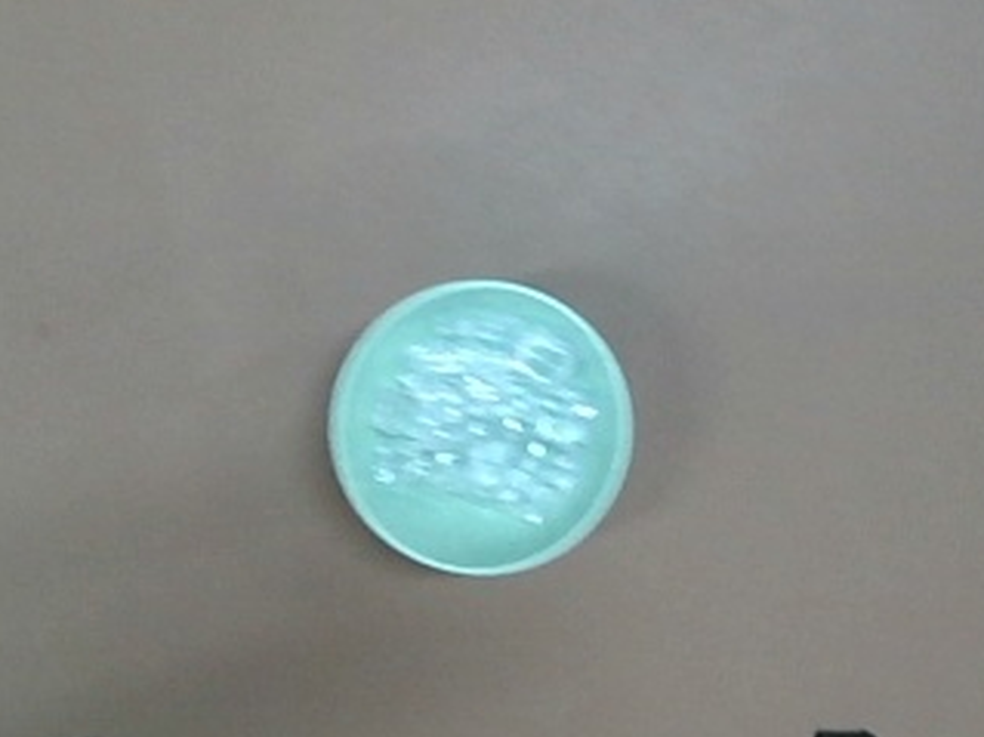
Work out how far the ice @ (479, 417) is from the camera's viewpoint. Reply in plain English.
Answer:
I'd estimate 22.5 in.
Does the ice @ (479, 417) measure wider than 2 in across?
Answer:
yes
